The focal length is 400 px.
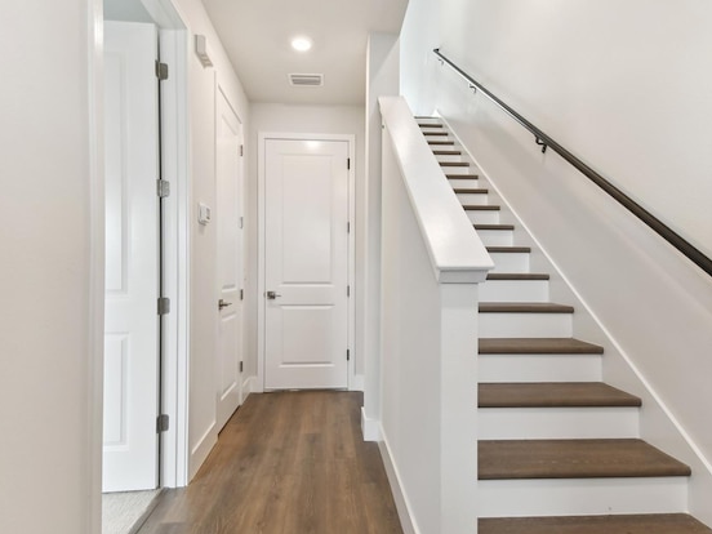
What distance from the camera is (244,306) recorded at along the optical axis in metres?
3.52

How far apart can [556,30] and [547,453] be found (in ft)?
7.31

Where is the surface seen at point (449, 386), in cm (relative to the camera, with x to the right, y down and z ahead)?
(26, 33, 111)

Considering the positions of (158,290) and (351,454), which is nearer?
(158,290)

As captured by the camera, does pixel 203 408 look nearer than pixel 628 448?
No

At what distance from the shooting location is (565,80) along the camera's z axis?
2.18 metres

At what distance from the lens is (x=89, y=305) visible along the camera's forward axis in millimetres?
1180

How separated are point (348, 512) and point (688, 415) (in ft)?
4.70

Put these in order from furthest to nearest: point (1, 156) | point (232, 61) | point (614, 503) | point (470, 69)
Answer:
point (470, 69) → point (232, 61) → point (614, 503) → point (1, 156)

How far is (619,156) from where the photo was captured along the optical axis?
5.86 feet

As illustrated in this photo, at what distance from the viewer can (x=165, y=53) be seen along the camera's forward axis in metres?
2.00

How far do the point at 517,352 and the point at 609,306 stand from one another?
0.50m

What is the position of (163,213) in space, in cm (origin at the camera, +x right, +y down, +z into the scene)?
(-98, -27, 202)

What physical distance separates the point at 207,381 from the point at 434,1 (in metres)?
4.70

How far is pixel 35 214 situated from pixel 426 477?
136 centimetres

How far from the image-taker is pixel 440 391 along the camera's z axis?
113 cm

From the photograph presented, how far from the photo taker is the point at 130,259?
1.98 metres

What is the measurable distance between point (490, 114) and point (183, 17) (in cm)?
212

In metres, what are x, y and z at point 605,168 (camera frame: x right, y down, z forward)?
(1.19, -0.47, 1.89)

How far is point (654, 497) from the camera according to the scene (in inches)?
56.0

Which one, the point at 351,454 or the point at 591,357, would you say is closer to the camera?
the point at 591,357

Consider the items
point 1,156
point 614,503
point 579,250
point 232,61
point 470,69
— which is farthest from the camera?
point 470,69

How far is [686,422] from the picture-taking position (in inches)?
57.4
